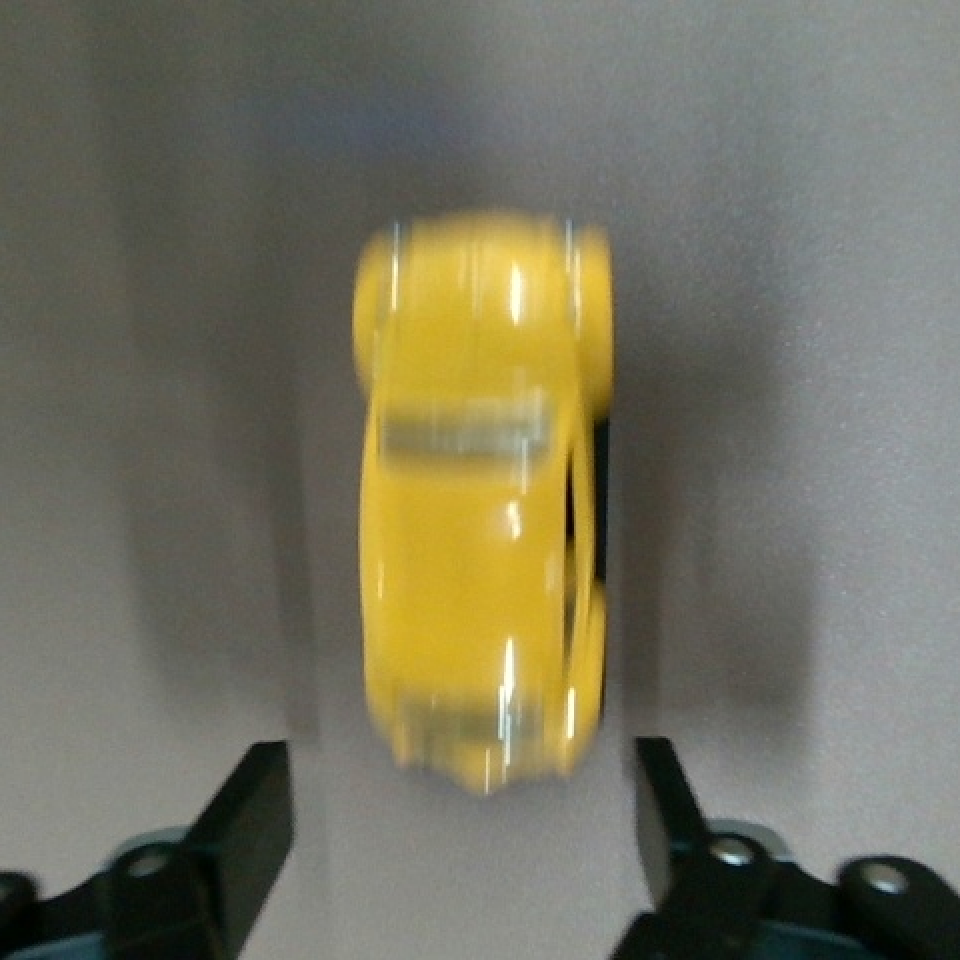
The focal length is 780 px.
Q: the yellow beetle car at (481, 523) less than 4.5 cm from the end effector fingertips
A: No
